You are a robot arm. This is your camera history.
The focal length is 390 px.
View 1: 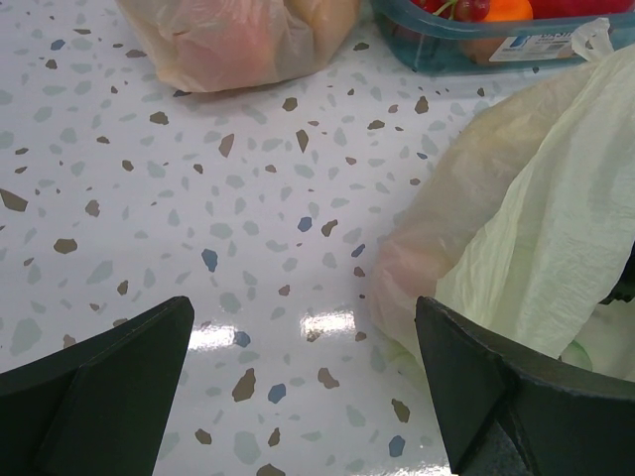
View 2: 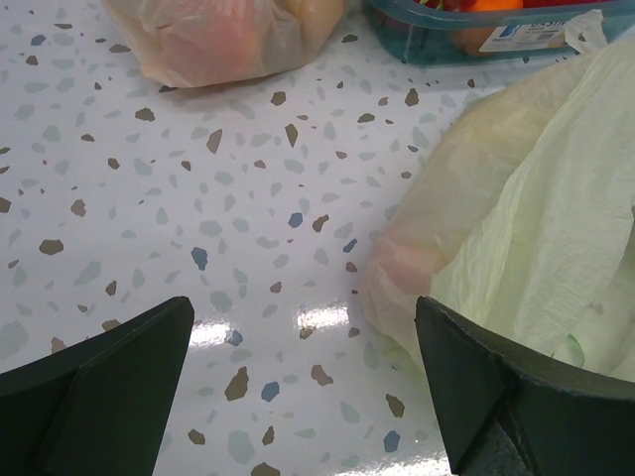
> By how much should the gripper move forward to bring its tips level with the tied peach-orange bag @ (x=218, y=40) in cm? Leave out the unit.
25.1
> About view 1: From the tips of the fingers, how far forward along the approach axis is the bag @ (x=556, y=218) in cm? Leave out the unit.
5.3
